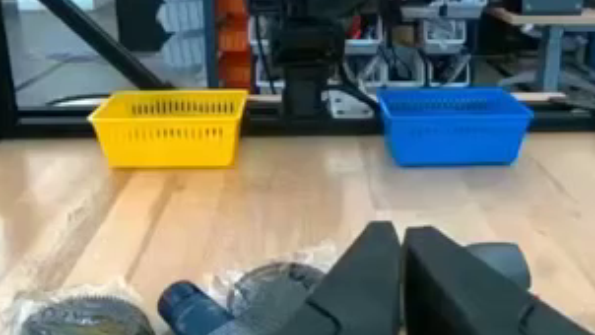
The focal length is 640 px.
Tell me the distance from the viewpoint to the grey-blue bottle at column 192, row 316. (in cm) about 38.6 centimetres
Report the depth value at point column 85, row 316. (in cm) about 40.9 centimetres
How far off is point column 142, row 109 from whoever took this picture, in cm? about 73.2 centimetres
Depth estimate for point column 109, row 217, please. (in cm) about 57.0 centimetres
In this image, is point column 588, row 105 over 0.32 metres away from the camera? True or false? true
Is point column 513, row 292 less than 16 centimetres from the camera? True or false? true
